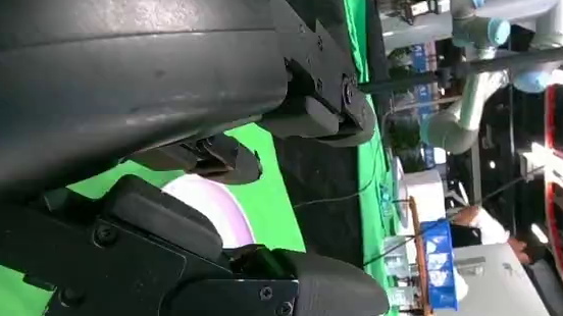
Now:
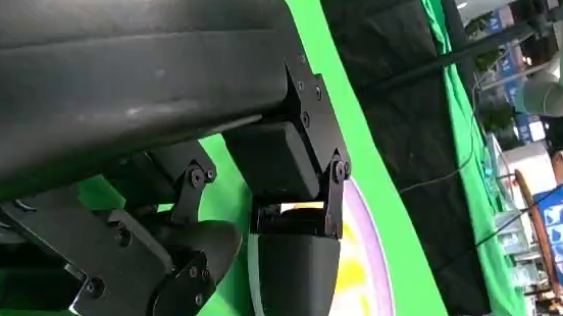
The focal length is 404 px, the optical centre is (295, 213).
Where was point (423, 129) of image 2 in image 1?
[332, 149]
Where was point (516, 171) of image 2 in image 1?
[411, 198]
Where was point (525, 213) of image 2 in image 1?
[411, 240]
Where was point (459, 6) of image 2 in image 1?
[385, 34]
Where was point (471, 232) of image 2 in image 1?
[361, 252]
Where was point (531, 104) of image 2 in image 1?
[433, 138]
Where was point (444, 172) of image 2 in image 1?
[344, 193]
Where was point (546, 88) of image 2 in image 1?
[447, 126]
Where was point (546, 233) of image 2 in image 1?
[425, 260]
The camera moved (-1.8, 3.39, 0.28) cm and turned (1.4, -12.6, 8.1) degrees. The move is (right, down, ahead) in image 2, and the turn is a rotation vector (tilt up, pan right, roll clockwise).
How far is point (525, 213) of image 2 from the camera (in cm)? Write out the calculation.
Same point in image 1: (411, 240)
Lens distortion: small
Without the rotation = (411, 240) rotated by (-1.4, 12.6, -8.1) degrees = (519, 228)
Parallax in y = 228 − 213 = 15 px
Pixels from centre = 228 − 213 = 15 px
Depth = (focal length × move down − pixels from centre × move ahead) ÷ parallax = (404 × 3.39 − 15 × 0.28) ÷ 15 = (1369.56 − 4.2) ÷ 15 = 1365.36 ÷ 15 = 91.0 cm
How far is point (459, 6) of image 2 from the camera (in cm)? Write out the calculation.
Same point in image 1: (385, 34)
Lens distortion: small
Without the rotation = (385, 34) rotated by (-1.4, 12.6, -8.1) degrees = (455, 16)
Parallax in y = 16 − 6 = 10 px
Pixels from centre = 16 − 213 = -197 px
Depth = (focal length × move down − pixels from centre × move ahead) ÷ parallax = (404 × 3.39 − (-197) × 0.28) ÷ 10 = (1369.56 − (-55.16)) ÷ 10 = 1424.72 ÷ 10 = 142.5 cm
